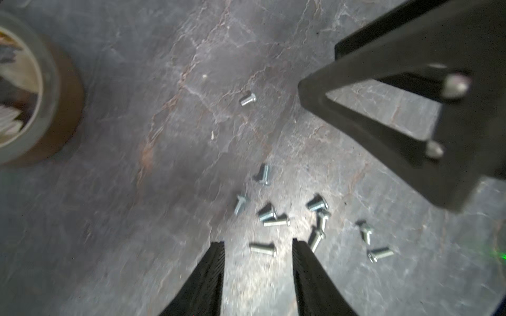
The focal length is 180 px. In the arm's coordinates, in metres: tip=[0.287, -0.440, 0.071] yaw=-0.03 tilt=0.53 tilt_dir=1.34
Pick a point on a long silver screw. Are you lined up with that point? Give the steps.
Long silver screw: at (250, 99)
Where the gripper would land: (247, 221)
Error right in the picture ≈ 0.002 m
Error up in the picture ≈ 0.095 m
Picture right, in the arm's axes = (cos(yaw), sin(yaw)) = (cos(-0.03), sin(-0.03)) = (1.000, -0.030)
Picture up, in the arm's axes = (-sin(yaw), cos(yaw)) = (0.030, 1.000)
Move = error right × picture right + error up × picture up = 0.002 × (1.000, -0.030) + 0.095 × (0.030, 1.000) = (0.005, 0.095) m
New position = tip + move = (0.287, -0.440) + (0.005, 0.095) = (0.292, -0.345) m
Length of the move = √(0.005² + 0.095²) = 0.095 m
Lined up (within 0.02 m)? 0.095 ≥ 0.02, so no
